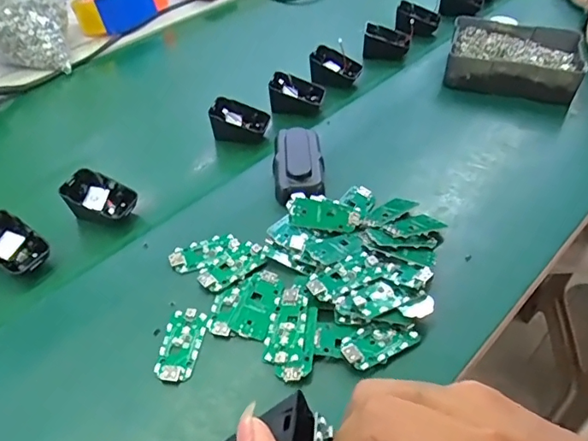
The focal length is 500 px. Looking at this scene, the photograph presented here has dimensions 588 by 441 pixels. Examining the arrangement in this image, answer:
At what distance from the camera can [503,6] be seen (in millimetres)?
898

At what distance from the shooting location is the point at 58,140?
0.775m

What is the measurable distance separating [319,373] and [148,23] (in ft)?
2.441

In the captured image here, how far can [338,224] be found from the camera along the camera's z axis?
47.6 cm

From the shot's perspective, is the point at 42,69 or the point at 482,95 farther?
the point at 42,69

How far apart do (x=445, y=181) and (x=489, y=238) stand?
3.46 inches

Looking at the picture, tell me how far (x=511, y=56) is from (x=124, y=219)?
1.755ft

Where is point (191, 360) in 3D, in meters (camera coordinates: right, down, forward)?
(-0.080, 0.109, 0.390)

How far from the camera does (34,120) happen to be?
0.751 meters

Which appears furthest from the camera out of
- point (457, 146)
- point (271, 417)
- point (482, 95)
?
point (482, 95)

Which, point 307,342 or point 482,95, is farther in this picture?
point 482,95

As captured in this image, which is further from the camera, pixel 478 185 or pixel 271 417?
pixel 478 185

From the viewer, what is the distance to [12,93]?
72.1 cm

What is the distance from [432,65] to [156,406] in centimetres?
58.0

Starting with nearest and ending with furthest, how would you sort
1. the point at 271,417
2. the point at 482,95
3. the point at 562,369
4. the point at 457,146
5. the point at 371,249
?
the point at 271,417
the point at 371,249
the point at 457,146
the point at 482,95
the point at 562,369

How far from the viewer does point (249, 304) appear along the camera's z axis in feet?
1.386

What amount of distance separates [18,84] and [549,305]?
1.155 metres

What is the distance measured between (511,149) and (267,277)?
32.6cm

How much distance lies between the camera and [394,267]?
0.428m

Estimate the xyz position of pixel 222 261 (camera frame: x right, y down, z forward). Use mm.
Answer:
(-65, 38, 456)

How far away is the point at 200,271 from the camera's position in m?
0.448

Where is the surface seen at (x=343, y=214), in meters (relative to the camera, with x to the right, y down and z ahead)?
(0.048, -0.005, 0.484)

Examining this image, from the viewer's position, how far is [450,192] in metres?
0.519
